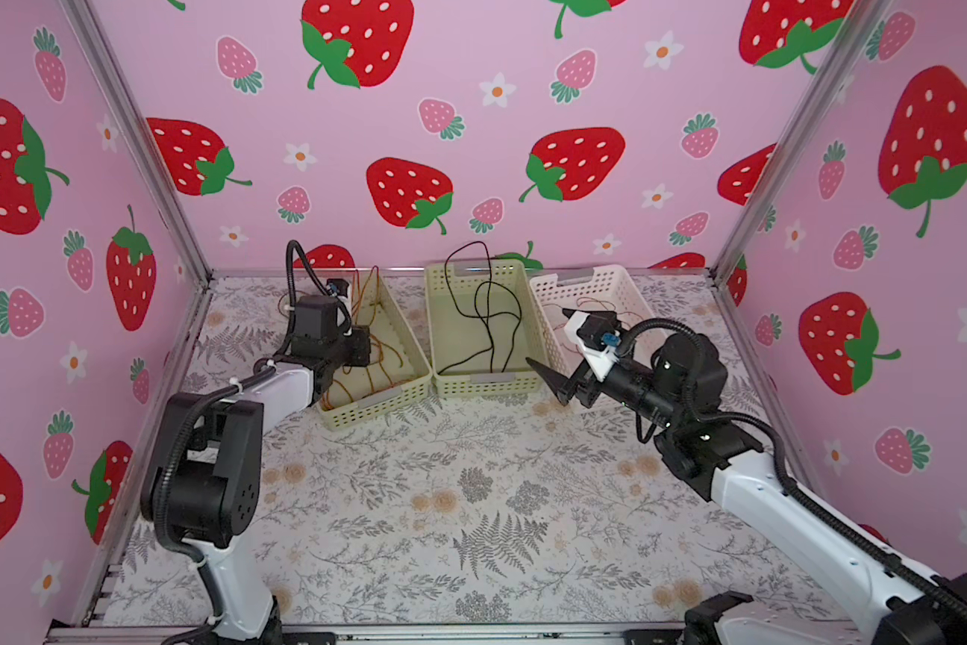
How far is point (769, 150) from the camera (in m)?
1.044
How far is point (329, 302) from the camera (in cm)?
79.9
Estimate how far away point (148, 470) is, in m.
0.512
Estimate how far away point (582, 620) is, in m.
0.792
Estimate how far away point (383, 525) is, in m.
0.879
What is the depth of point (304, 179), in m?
1.086
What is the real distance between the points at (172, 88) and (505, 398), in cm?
80.9
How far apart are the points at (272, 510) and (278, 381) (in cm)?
34.3
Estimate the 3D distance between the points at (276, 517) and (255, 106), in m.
0.705
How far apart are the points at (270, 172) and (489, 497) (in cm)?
74.3
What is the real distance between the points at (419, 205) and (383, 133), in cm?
17.8
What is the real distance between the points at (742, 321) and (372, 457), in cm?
86.5
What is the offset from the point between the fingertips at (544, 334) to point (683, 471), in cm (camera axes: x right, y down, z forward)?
12.1, 14.8, -15.6
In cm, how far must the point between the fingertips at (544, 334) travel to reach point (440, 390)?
30.3
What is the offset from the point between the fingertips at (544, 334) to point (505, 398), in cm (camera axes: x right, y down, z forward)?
-1.7, 12.6, 27.7
